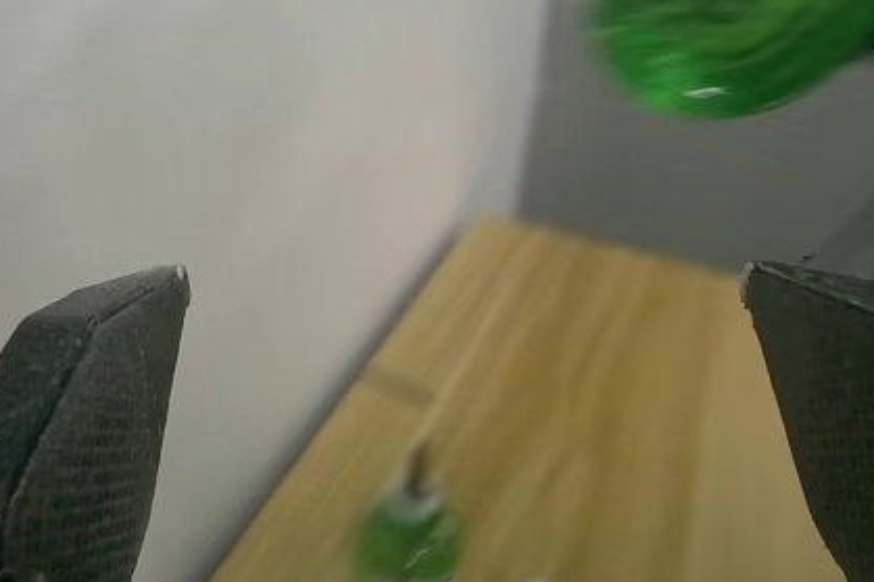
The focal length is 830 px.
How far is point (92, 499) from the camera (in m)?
0.071
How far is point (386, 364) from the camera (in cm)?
47.9
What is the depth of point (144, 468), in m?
0.084
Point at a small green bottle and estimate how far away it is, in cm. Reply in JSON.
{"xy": [409, 545], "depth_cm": 32.4}
